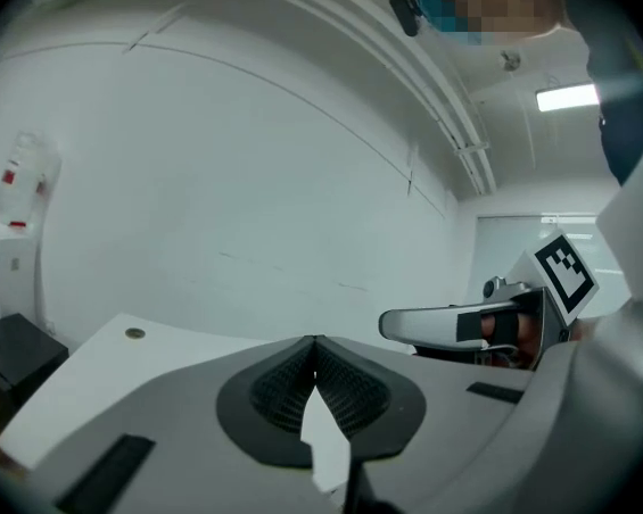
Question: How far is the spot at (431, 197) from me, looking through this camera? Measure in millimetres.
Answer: 1663 mm

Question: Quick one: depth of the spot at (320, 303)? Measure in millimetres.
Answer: 1049 mm

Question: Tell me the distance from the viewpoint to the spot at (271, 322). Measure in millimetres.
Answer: 899 mm

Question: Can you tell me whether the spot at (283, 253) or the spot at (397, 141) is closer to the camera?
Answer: The spot at (283, 253)

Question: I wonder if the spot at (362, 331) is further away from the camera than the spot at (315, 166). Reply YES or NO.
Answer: YES

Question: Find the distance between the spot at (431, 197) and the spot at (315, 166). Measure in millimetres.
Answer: 1440 mm

